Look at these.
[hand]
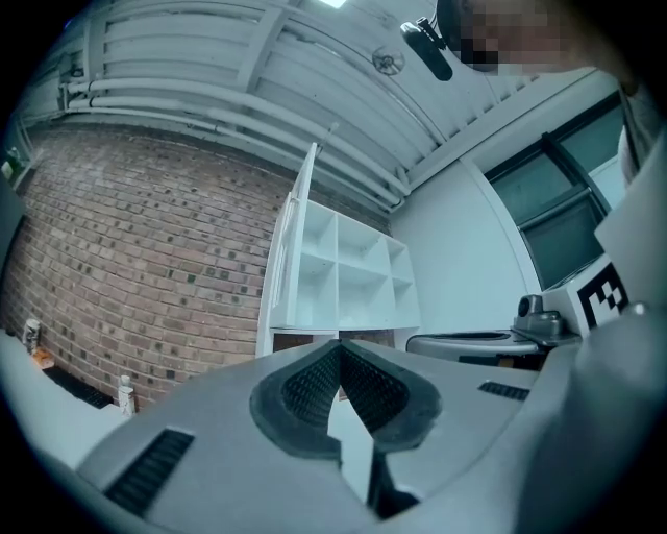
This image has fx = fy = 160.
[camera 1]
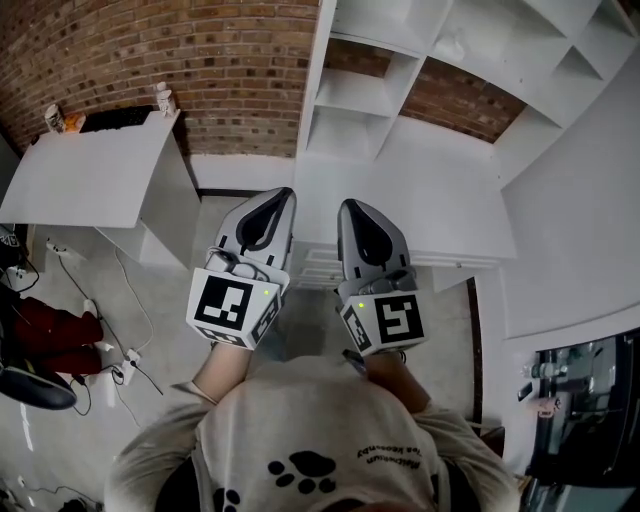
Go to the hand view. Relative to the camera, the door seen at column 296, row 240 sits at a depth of 33.5 cm.
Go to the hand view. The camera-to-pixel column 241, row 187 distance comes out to 90.7 cm.
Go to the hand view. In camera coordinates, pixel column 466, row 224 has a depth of 107.4 cm.
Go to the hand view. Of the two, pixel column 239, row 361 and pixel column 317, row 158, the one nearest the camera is pixel column 239, row 361.
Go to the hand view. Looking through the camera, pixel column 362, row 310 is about 104.3 cm away.
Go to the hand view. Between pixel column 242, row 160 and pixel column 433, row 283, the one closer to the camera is pixel column 242, row 160.
